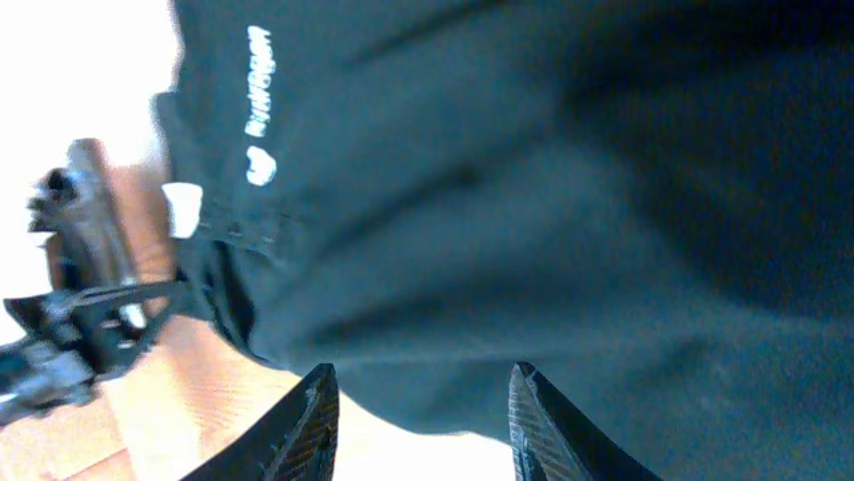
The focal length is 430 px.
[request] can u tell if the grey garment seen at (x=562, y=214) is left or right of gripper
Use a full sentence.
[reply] From the hand's current position, the grey garment seen at (x=562, y=214) is to the right.
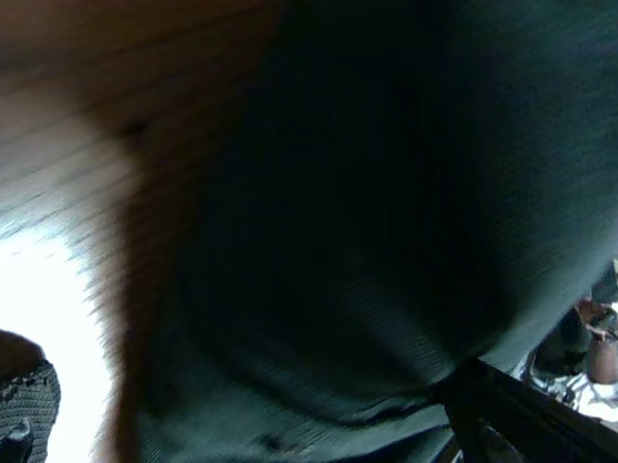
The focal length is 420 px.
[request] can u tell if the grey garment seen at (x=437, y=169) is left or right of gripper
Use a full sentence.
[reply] From the hand's current position, the grey garment seen at (x=437, y=169) is to the right.
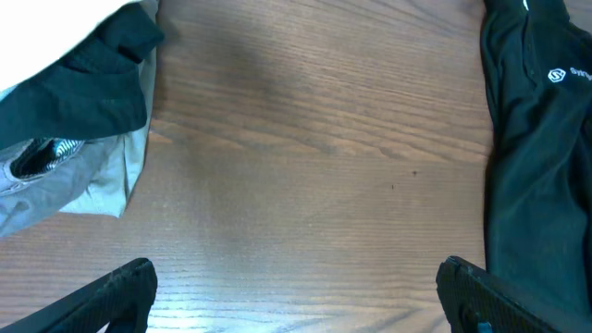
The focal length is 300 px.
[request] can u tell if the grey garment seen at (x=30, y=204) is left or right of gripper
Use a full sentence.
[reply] From the hand's current position, the grey garment seen at (x=30, y=204) is to the left.
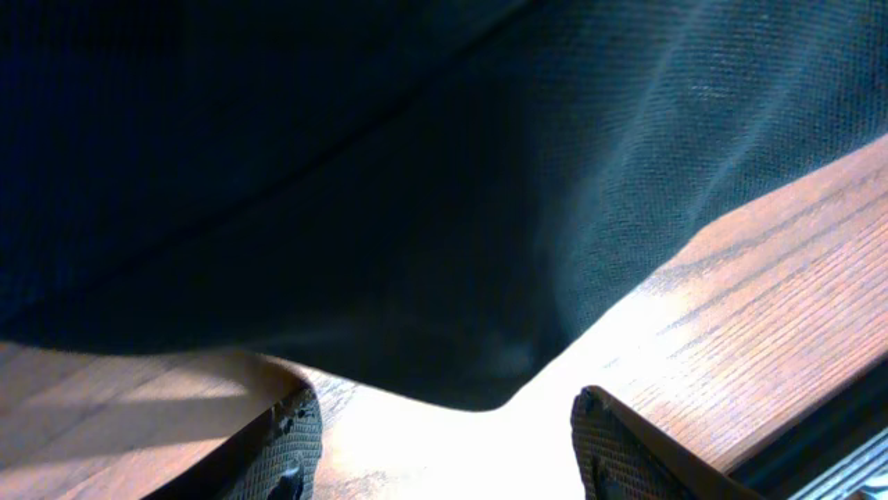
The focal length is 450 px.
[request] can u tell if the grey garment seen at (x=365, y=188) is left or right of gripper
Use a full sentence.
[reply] From the hand's current position, the grey garment seen at (x=365, y=188) is to the left.
